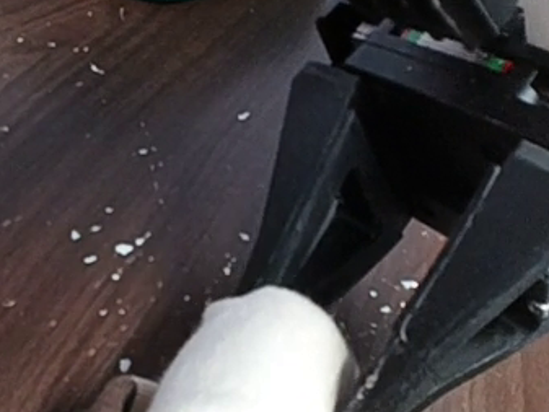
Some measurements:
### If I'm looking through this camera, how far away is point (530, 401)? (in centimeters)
19.4

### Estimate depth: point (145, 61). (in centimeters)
24.5

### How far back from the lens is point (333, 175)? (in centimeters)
13.1

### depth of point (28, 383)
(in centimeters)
11.8

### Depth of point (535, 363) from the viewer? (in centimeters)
21.1

